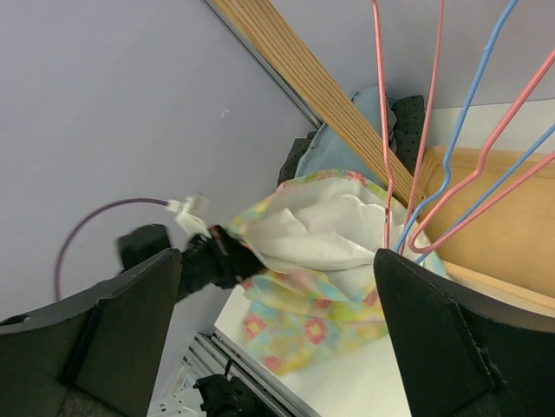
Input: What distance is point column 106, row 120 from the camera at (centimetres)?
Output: 72.2 centimeters
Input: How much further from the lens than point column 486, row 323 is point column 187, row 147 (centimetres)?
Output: 77.1 centimeters
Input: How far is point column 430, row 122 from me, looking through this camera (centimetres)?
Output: 78.6 centimeters
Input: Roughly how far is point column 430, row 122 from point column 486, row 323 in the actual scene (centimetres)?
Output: 81.2 centimeters
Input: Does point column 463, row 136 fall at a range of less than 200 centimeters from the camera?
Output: yes
